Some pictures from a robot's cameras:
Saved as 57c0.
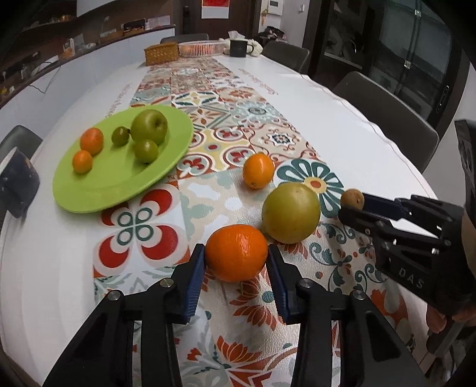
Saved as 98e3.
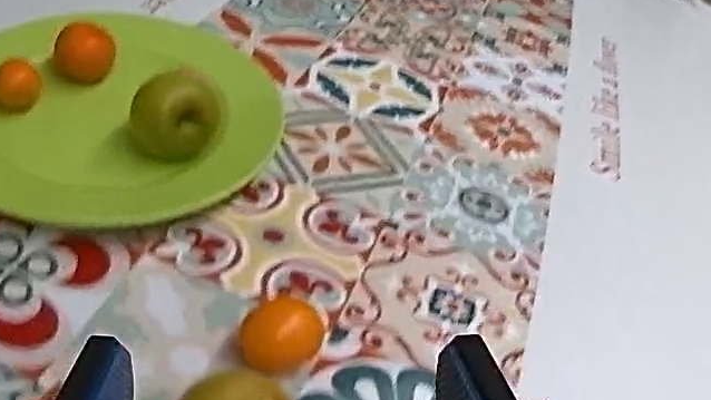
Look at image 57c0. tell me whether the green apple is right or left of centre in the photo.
left

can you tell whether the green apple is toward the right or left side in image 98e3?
left

